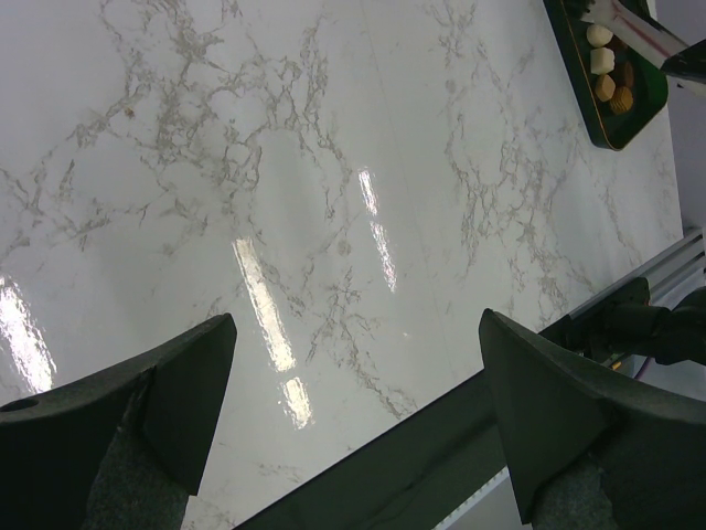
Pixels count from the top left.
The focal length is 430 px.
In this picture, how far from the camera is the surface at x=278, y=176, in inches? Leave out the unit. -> 12.8
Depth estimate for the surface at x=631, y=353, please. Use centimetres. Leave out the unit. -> 52.3
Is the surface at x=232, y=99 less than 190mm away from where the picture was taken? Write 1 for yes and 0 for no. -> 0
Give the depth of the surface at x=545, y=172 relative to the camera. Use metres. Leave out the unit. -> 0.491
